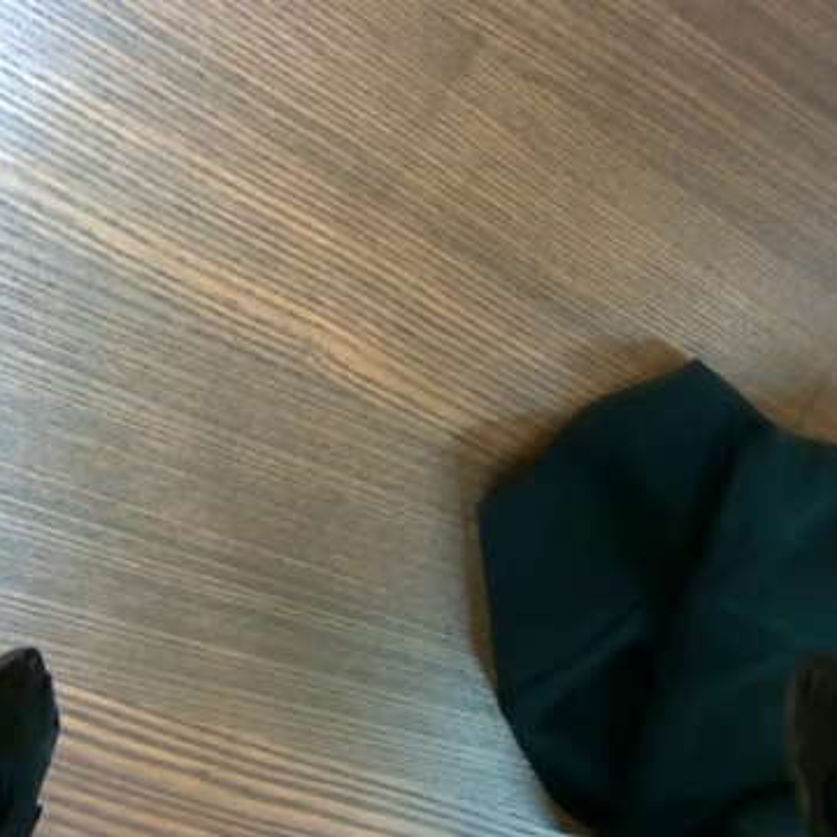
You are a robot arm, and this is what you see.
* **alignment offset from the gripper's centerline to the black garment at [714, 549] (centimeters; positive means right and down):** 9.7, 7.7
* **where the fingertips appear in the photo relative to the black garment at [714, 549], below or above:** below
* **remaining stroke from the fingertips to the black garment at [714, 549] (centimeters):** 13.6
